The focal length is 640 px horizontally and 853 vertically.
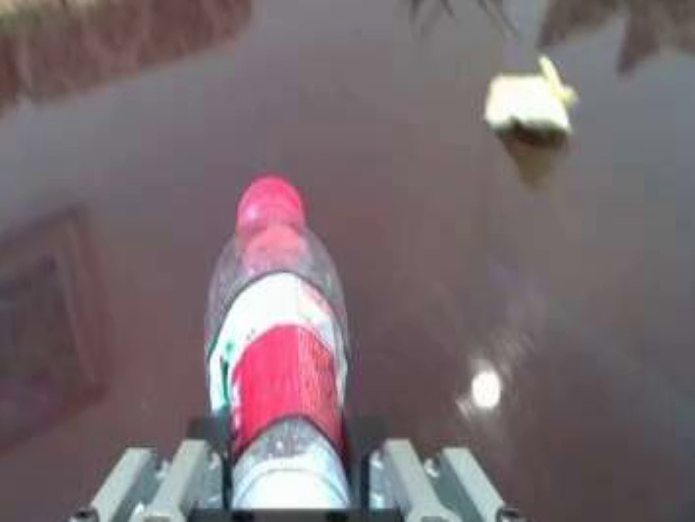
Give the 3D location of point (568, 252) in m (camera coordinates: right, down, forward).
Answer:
(0.131, -0.005, 0.416)

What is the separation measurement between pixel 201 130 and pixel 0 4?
69.5cm

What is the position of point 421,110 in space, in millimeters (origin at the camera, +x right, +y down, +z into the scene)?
(60, -97, 561)

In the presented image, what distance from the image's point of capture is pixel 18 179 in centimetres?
48.6

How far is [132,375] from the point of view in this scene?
1.097ft

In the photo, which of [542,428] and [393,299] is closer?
[542,428]

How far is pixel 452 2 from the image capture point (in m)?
0.763

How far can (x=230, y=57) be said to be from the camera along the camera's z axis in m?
0.662

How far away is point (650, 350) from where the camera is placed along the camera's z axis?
351mm

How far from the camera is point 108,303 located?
0.378 meters

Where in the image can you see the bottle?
[279, 346]

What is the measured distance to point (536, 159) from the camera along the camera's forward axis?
0.498 metres

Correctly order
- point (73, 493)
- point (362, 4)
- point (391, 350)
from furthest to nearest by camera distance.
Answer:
point (362, 4) > point (391, 350) > point (73, 493)

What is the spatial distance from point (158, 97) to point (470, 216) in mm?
318

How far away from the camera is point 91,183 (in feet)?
1.565

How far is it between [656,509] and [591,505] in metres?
0.024

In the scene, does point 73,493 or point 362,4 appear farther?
point 362,4

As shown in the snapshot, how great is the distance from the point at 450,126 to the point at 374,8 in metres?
0.266
